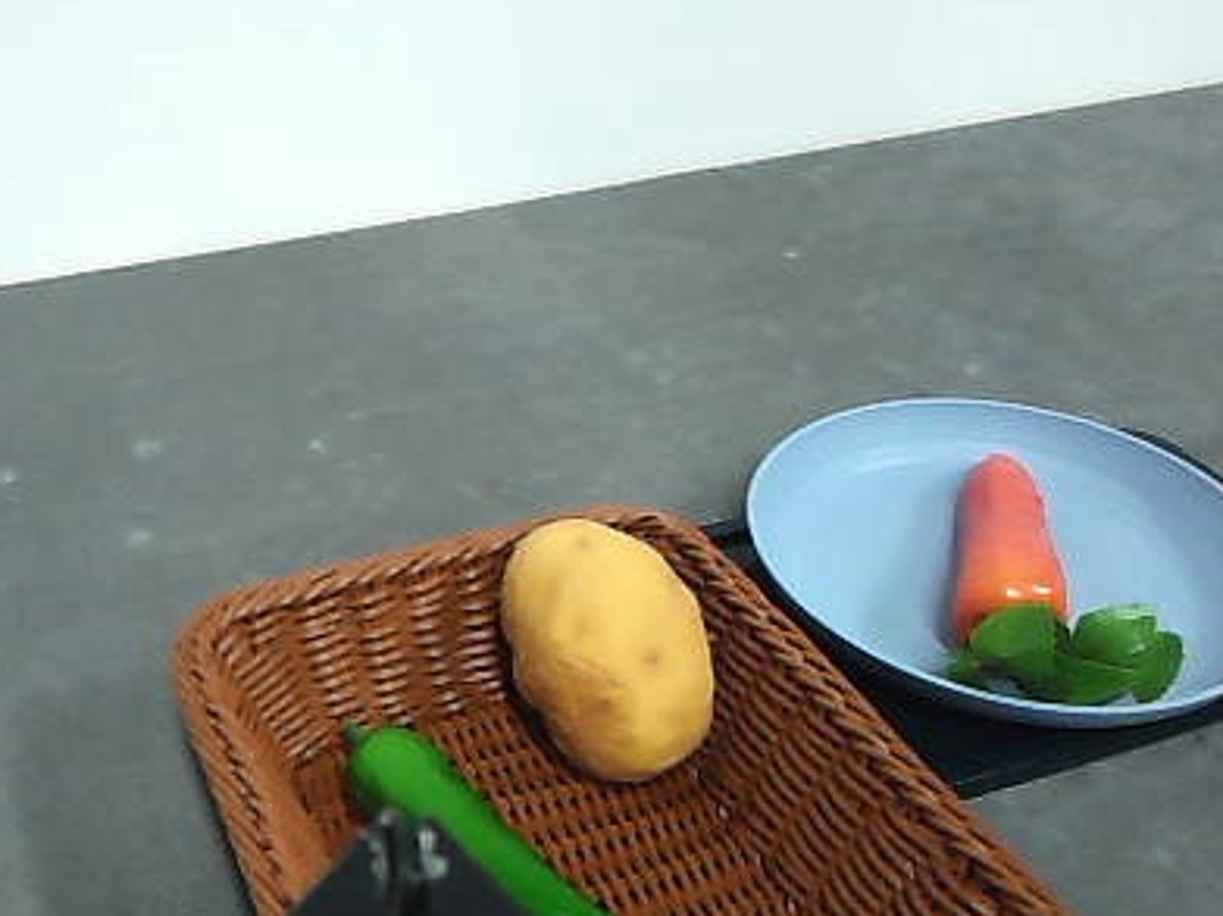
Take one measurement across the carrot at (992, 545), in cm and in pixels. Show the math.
Physical size ≈ 3.6 cm
Edges: (954, 554), (1049, 532)
Size in the image = √((1049 − 954)² + (554 − 532)²) = 98 px
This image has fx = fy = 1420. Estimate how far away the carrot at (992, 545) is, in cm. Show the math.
Distance from the camera = focal length × physical size / size in the image = 1420 × 3.6 / 98 = 52.2 cm
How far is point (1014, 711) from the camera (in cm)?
49.0
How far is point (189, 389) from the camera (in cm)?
71.0
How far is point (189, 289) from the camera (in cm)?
79.6
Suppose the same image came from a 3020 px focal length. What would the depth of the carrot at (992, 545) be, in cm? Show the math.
Distance from the camera = focal length × physical size / size in the image = 3020 × 3.6 / 98 = 110.9 cm
